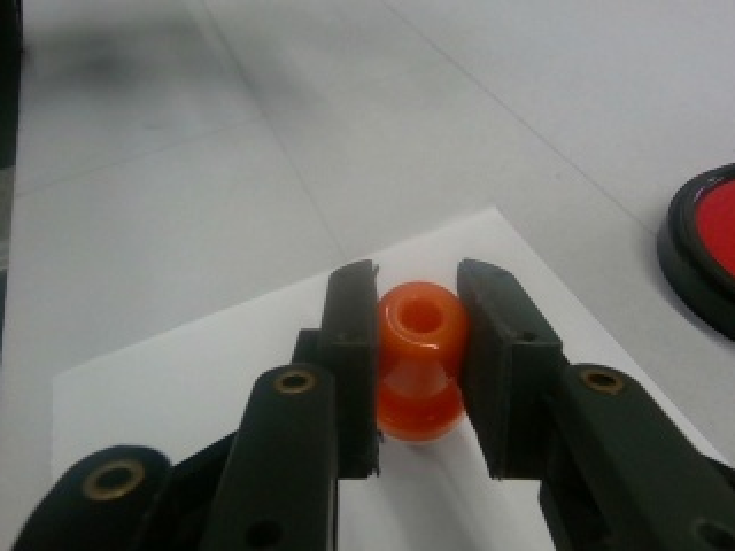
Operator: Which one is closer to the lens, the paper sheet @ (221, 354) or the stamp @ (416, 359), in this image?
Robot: The stamp is nearer.
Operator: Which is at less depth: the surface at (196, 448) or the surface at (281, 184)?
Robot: Should be the surface at (196, 448).
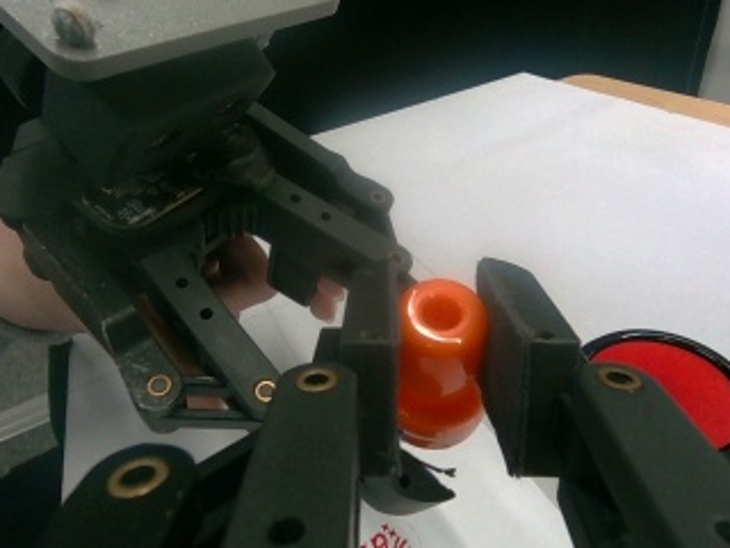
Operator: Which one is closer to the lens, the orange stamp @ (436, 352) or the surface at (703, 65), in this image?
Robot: The orange stamp @ (436, 352) is nearer.
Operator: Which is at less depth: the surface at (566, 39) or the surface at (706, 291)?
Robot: Should be the surface at (706, 291).
